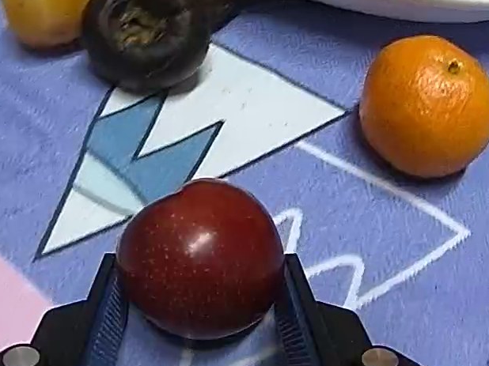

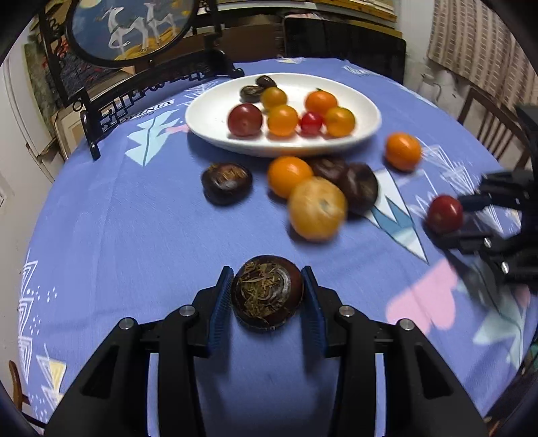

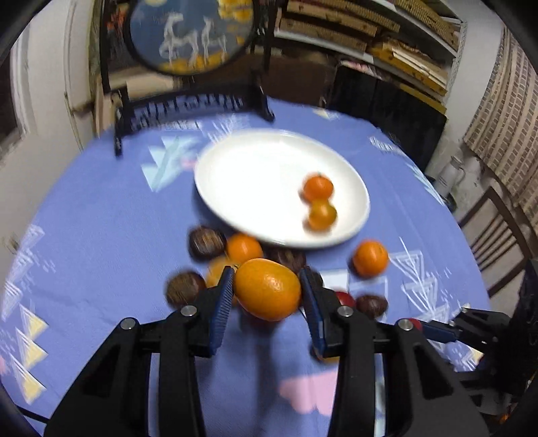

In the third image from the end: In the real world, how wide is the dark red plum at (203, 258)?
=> 1.5 inches.
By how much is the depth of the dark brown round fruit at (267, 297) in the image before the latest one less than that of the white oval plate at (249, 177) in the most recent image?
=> 8.2 inches.
